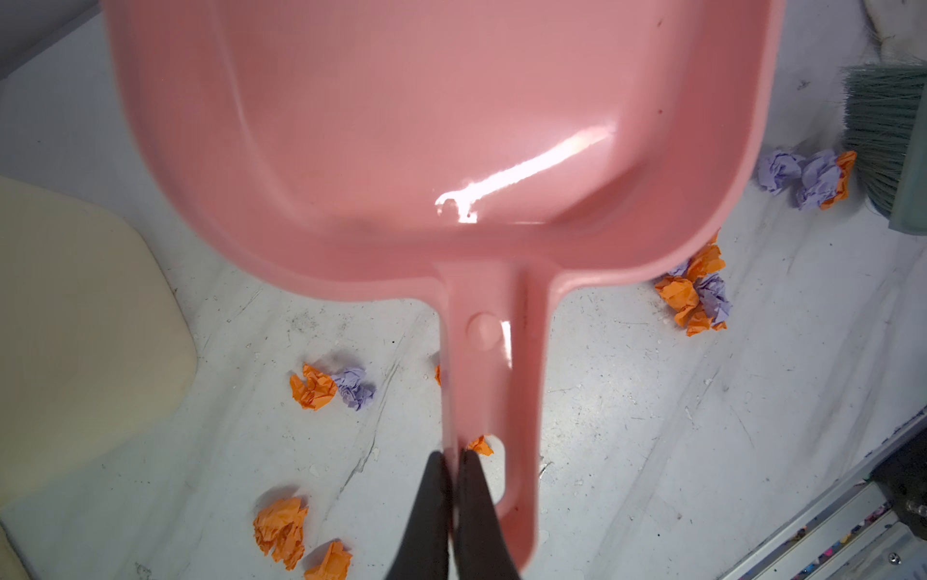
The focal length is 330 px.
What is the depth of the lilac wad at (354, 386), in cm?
27.1
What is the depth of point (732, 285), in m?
0.304
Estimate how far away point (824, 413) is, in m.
0.304
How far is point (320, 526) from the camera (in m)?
0.287
